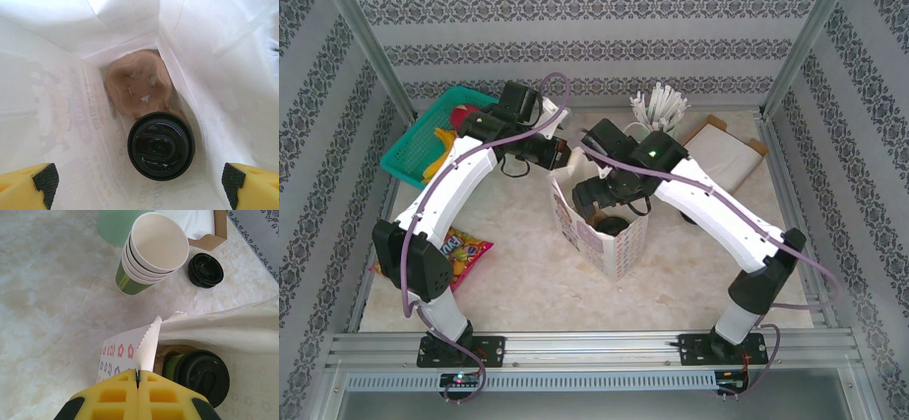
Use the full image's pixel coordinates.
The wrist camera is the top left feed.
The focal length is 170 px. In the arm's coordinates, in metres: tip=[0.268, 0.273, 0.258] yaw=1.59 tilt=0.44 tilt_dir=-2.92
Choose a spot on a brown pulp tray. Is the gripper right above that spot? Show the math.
Brown pulp tray: pixel (135, 85)
Where the gripper would land: (149, 133)
Error right in the picture ≈ -0.028 m
Error up in the picture ≈ 0.070 m
Picture right, in the arm's axes = (cos(yaw), sin(yaw)) = (cos(1.59), sin(1.59)) = (-0.019, 1.000)
Picture up, in the arm's axes = (-sin(yaw), cos(yaw)) = (-1.000, -0.019)
Move = error right × picture right + error up × picture up = -0.028 × (-0.019, 1.000) + 0.070 × (-1.000, -0.019) = (-0.069, -0.029) m
Goal = tip + move = (0.268, 0.273) + (-0.069, -0.029) = (0.199, 0.244) m
Distance to move = √((-0.069)² + (-0.029)²) = 0.075 m
Lined up (within 0.02 m)? 0.075 ≥ 0.02, so no
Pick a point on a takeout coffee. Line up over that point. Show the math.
Takeout coffee: pixel (160, 145)
Where the gripper would land: (149, 133)
Error right in the picture ≈ 0.015 m
Error up in the picture ≈ -0.016 m
Picture right, in the arm's axes = (cos(yaw), sin(yaw)) = (cos(1.59), sin(1.59)) = (-0.019, 1.000)
Picture up, in the arm's axes = (-sin(yaw), cos(yaw)) = (-1.000, -0.019)
Move = error right × picture right + error up × picture up = 0.015 × (-0.019, 1.000) + (-0.016) × (-1.000, -0.019) = (0.016, 0.015) m
Goal = tip + move = (0.268, 0.273) + (0.016, 0.015) = (0.284, 0.288) m
Distance to move = √(0.016² + 0.015²) = 0.022 m
Already lined up (within 0.02 m)? 0.022 ≥ 0.02, so no
